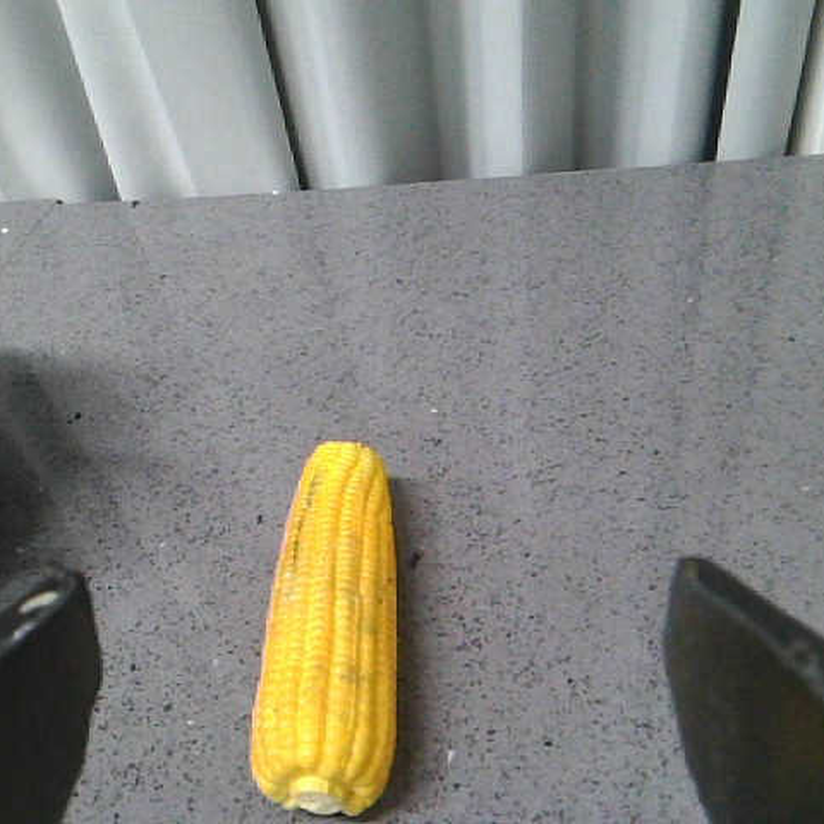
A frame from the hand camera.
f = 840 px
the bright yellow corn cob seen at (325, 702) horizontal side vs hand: left
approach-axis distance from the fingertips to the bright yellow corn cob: 127 millimetres
